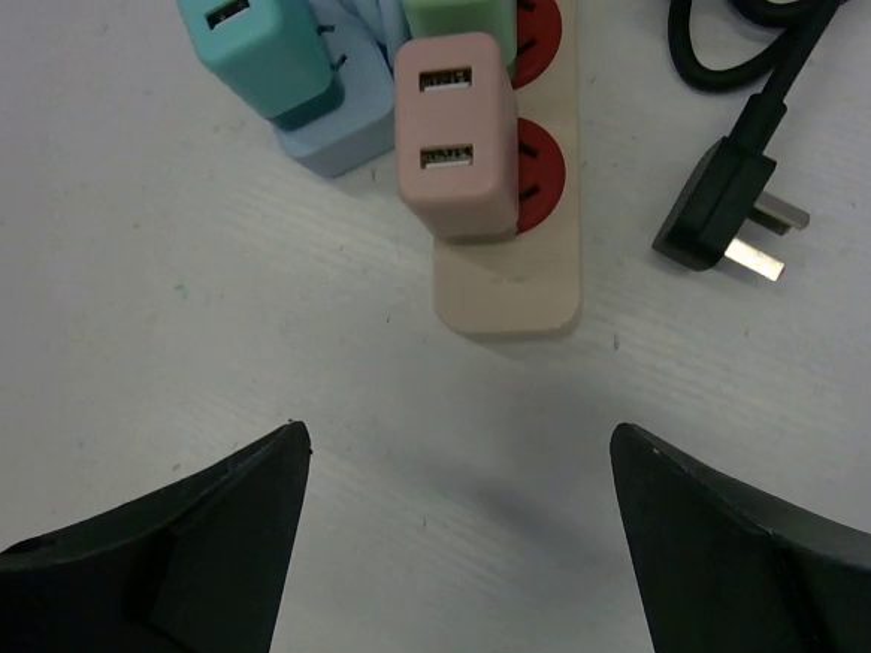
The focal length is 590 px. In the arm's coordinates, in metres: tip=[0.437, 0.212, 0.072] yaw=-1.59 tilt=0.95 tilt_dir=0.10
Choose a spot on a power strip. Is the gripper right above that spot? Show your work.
Power strip: pixel (517, 287)
Where the gripper would land: (490, 429)
Gap right in the picture ≈ 0.012 m
Gap up in the picture ≈ 0.044 m
Picture right, in the arm's axes = (cos(yaw), sin(yaw)) = (cos(-1.59), sin(-1.59)) = (-0.019, -1.000)
Picture up, in the arm's axes = (-sin(yaw), cos(yaw)) = (1.000, -0.019)
Move = gap right × picture right + gap up × picture up = 0.012 × (-0.019, -1.000) + 0.044 × (1.000, -0.019) = (0.044, -0.013) m
Target = tip + move = (0.437, 0.212) + (0.044, -0.013) = (0.481, 0.199) m
Distance to move = √(0.044² + (-0.013)²) = 0.046 m
Lined up (within 0.02 m)? 0.046 ≥ 0.02, so no
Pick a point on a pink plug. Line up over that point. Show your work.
Pink plug: pixel (457, 145)
Where the gripper would land: (490, 429)
Gap right in the picture ≈ 0.004 m
Gap up in the picture ≈ 0.068 m
Picture right, in the arm's axes = (cos(yaw), sin(yaw)) = (cos(-1.59), sin(-1.59)) = (-0.019, -1.000)
Picture up, in the arm's axes = (-sin(yaw), cos(yaw)) = (1.000, -0.019)
Move = gap right × picture right + gap up × picture up = 0.004 × (-0.019, -1.000) + 0.068 × (1.000, -0.019) = (0.068, -0.005) m
Target = tip + move = (0.437, 0.212) + (0.068, -0.005) = (0.505, 0.207) m
Distance to move = √(0.068² + (-0.005)²) = 0.068 m
Lined up before moving (within 0.02 m)? 0.068 ≥ 0.02, so no
